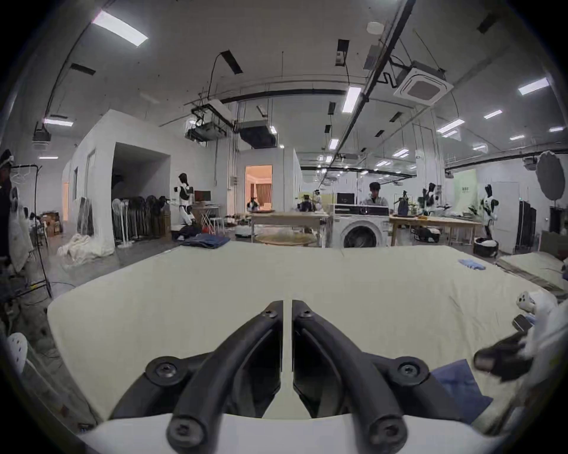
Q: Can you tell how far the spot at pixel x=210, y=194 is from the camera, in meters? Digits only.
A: 5.707
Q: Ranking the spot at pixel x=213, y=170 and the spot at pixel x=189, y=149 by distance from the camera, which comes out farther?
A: spot at pixel x=213, y=170
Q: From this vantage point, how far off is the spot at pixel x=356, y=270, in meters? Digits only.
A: 0.690
